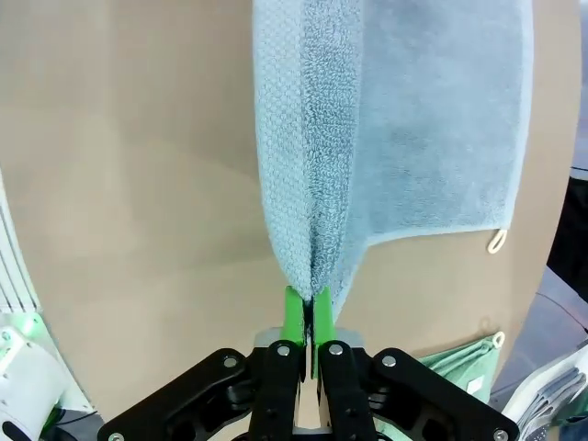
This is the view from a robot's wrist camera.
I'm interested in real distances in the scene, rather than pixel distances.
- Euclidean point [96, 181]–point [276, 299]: 182 millimeters
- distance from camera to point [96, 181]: 223 millimeters
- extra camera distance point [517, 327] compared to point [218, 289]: 124 millimeters
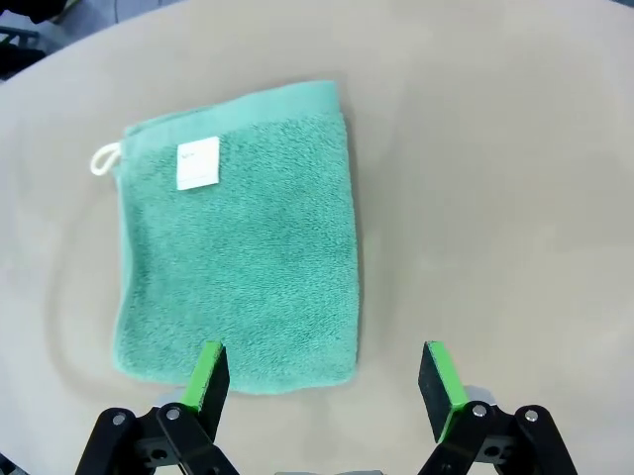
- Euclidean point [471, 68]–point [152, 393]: 363 millimeters
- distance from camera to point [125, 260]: 250 millimeters
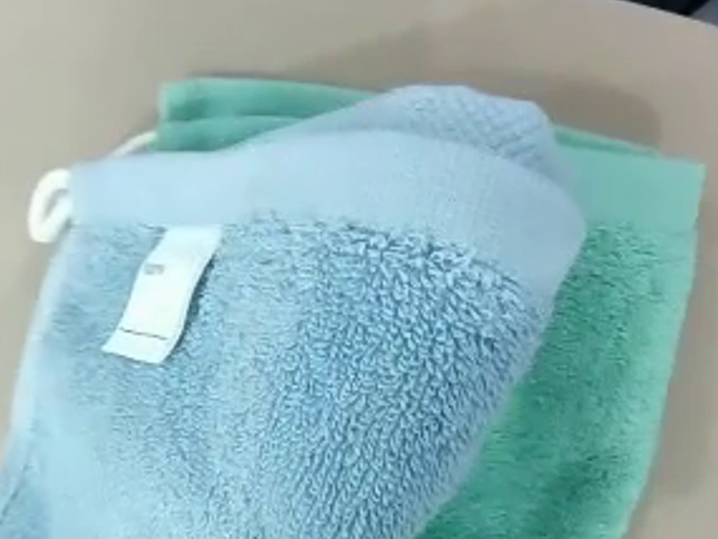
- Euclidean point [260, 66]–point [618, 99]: 114 millimeters
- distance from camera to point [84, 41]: 309 millimeters
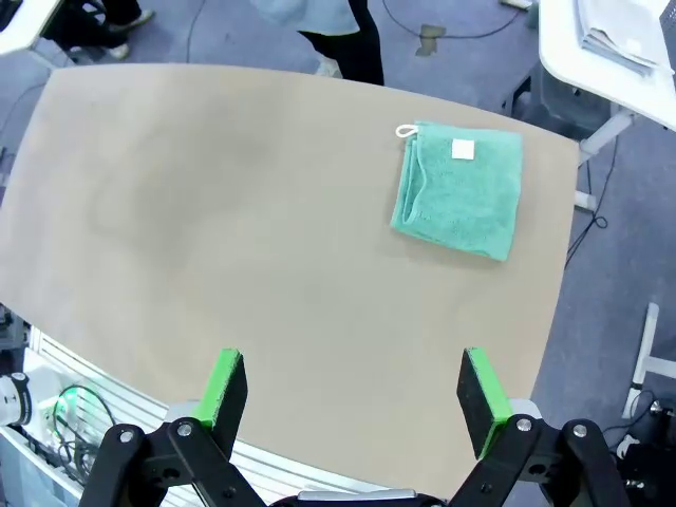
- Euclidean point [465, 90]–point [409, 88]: 242 millimeters
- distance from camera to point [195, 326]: 576 millimeters
